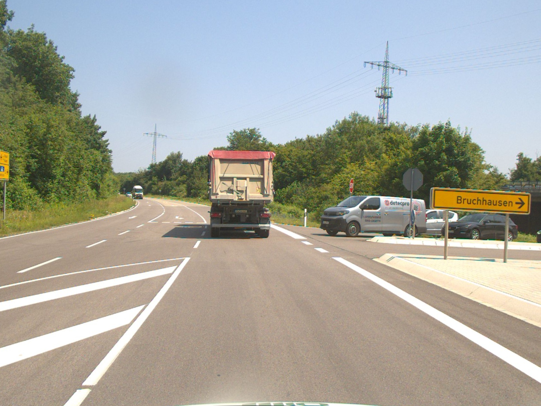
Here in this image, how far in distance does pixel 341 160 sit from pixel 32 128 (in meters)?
29.9

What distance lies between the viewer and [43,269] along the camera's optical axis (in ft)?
38.7

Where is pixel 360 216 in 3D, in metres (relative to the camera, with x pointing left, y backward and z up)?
(-4.06, -24.82, -0.60)

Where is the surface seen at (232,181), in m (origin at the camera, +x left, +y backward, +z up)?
(1.49, -21.18, 0.79)

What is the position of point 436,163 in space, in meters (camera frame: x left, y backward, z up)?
(-12.48, -41.48, 2.80)

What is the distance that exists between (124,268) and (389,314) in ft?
22.0

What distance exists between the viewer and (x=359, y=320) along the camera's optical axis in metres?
7.05

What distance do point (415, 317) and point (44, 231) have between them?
21485mm

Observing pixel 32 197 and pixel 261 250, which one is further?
pixel 32 197

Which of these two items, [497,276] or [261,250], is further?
[261,250]

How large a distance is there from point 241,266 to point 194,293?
3.81 meters

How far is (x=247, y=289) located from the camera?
30.8ft

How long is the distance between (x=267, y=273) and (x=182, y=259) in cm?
336

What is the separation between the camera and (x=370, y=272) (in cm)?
1168

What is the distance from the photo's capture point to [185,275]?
436 inches

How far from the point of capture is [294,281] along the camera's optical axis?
1037 cm

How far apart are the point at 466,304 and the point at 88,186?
64348 mm

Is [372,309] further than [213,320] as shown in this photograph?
Yes

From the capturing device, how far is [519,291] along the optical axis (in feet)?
28.5

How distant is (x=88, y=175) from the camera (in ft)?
206

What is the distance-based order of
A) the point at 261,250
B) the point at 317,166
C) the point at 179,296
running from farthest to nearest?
1. the point at 317,166
2. the point at 261,250
3. the point at 179,296

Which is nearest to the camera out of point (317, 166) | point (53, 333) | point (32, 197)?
point (53, 333)

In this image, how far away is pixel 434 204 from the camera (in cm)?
1352
